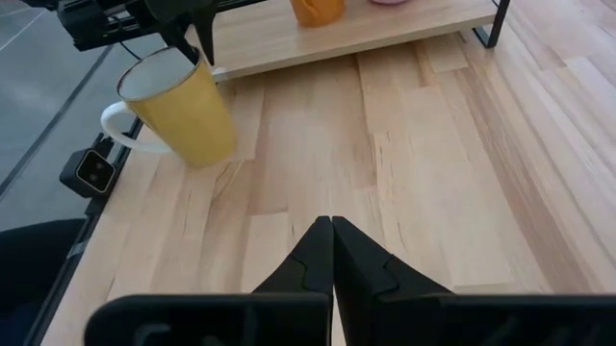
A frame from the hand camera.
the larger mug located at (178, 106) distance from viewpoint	0.316 m
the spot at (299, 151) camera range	0.372 m
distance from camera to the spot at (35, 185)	1.756 m
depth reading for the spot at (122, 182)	0.412 m
